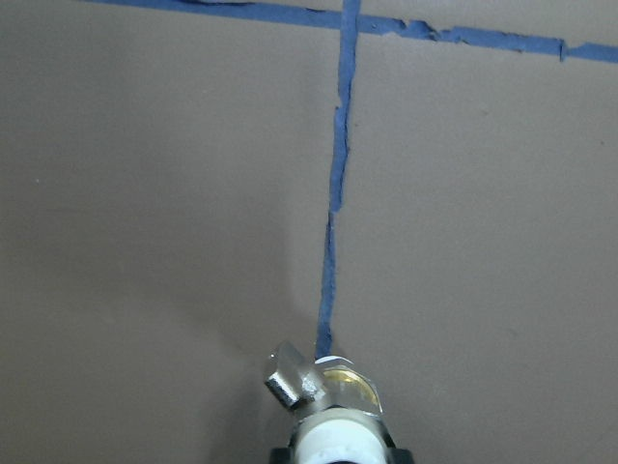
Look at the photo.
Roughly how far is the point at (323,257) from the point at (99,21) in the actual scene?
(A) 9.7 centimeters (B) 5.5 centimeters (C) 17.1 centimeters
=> (C)
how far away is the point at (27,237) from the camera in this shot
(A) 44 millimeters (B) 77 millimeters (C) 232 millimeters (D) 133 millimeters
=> (C)
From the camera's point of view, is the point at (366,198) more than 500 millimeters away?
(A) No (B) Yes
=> (A)
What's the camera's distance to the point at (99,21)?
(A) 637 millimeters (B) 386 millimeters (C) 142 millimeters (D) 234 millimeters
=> (D)
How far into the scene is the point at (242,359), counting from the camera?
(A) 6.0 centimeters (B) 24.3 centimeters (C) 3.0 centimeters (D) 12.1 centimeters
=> (B)
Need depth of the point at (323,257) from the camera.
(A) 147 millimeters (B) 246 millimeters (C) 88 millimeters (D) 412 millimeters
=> (B)
